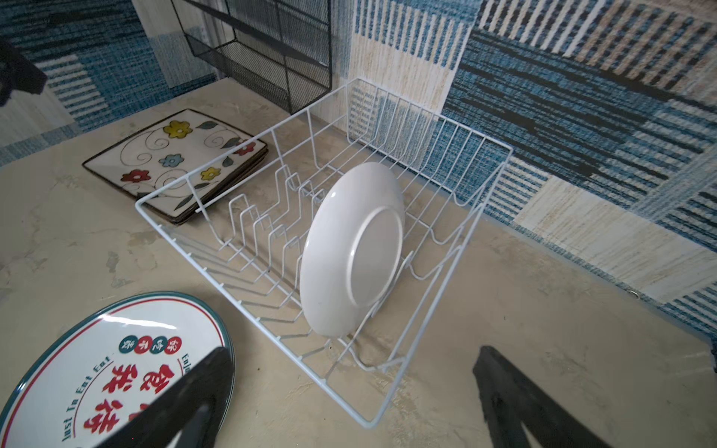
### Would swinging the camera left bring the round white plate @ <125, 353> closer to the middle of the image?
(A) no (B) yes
(B) yes

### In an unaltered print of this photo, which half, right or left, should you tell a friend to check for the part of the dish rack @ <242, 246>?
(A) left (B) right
(A) left

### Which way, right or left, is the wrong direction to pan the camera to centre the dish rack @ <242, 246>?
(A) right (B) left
(A) right

